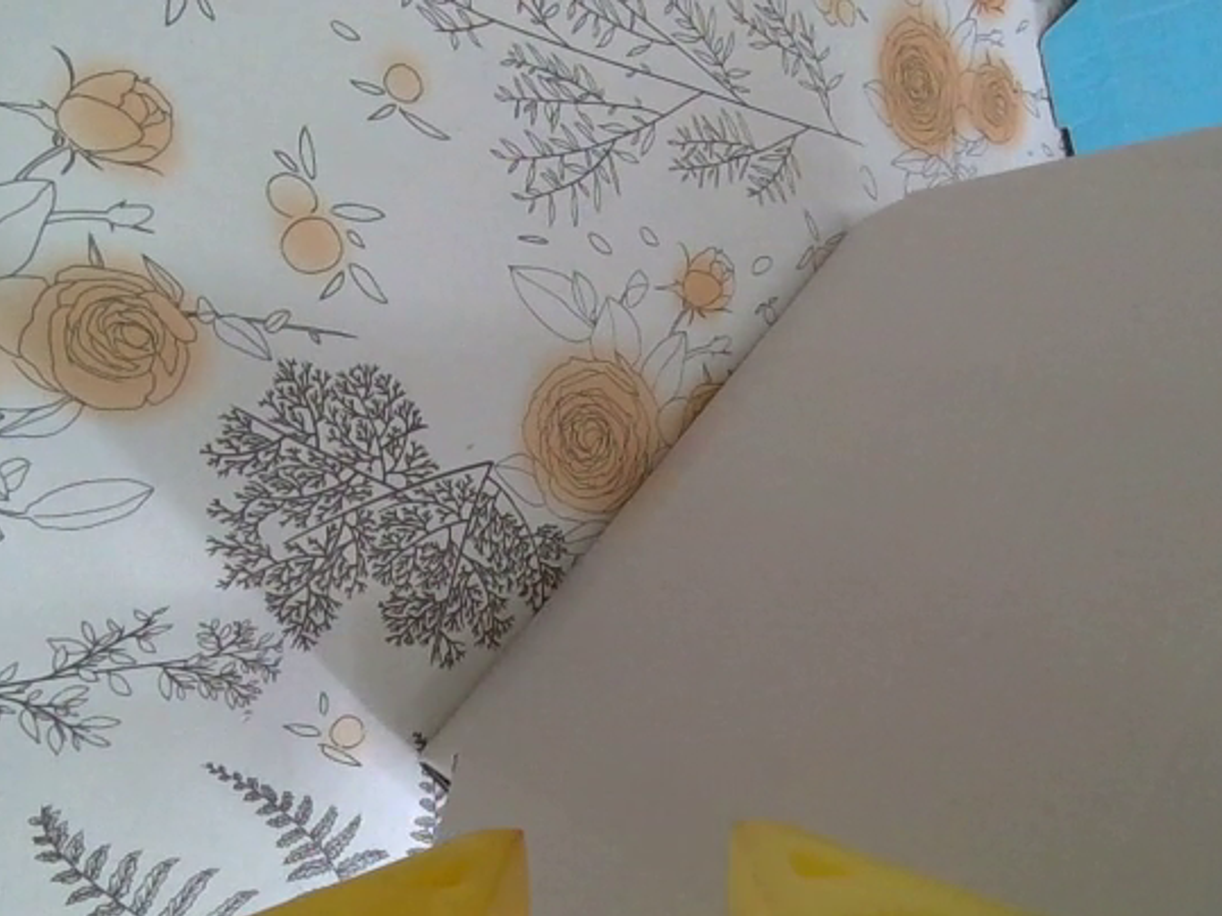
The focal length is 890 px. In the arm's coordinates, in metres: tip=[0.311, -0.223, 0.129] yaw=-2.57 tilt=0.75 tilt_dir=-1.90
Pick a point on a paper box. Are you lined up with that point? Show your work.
Paper box: at (964, 601)
Spot straight below the gripper: (312, 704)
Error right in the picture ≈ 0.067 m
Error up in the picture ≈ 0.025 m
Picture right, in the arm's axes = (cos(yaw), sin(yaw)) = (cos(-2.57), sin(-2.57)) = (-0.841, -0.541)
Picture up, in the arm's axes = (-sin(yaw), cos(yaw)) = (0.541, -0.841)
Move = error right × picture right + error up × picture up = 0.067 × (-0.841, -0.541) + 0.025 × (0.541, -0.841) = (-0.043, -0.057) m
Goal = tip + move = (0.311, -0.223) + (-0.043, -0.057) = (0.268, -0.280) m
Length of the move = √((-0.043)² + (-0.057)²) = 0.071 m
Lined up (within 0.02 m)? 0.071 ≥ 0.02, so no
